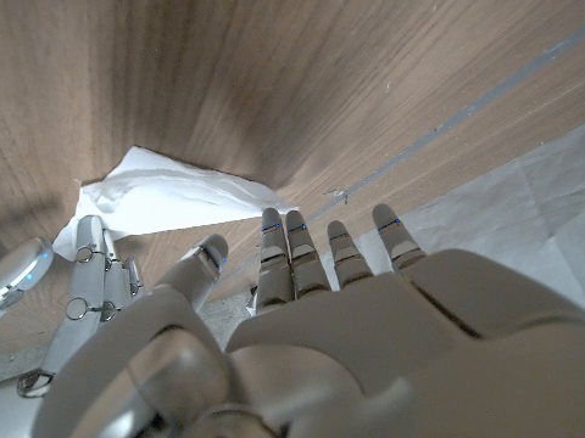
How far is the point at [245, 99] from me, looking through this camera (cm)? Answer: ~13.4 centimeters
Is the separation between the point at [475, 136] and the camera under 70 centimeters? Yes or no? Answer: yes
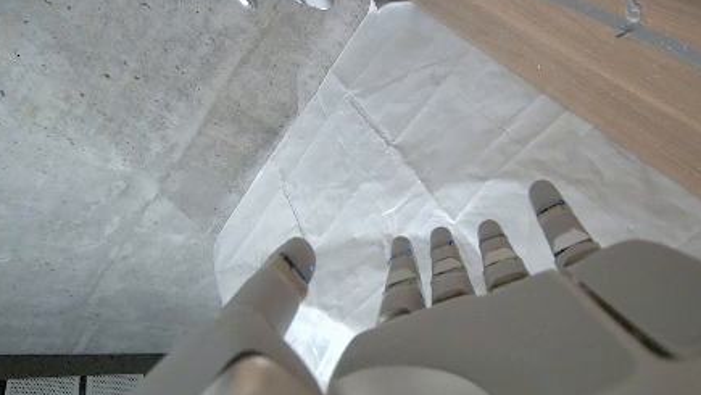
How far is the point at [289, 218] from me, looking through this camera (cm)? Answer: ~98.3 centimeters
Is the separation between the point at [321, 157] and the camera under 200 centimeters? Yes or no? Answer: yes
